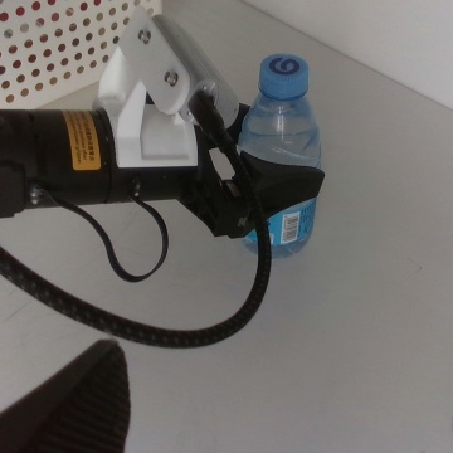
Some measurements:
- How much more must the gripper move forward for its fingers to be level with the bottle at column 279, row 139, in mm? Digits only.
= 283
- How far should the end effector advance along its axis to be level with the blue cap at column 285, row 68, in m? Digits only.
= 0.283
